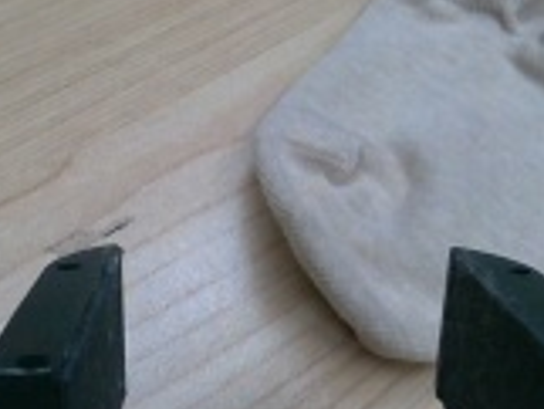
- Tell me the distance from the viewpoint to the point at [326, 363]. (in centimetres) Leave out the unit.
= 14
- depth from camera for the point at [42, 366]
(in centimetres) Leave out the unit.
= 7
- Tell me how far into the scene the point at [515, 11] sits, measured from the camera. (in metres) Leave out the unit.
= 0.22
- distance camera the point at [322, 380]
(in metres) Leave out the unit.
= 0.14
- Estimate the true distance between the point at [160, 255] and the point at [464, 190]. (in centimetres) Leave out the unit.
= 7
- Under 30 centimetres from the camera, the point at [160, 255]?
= yep
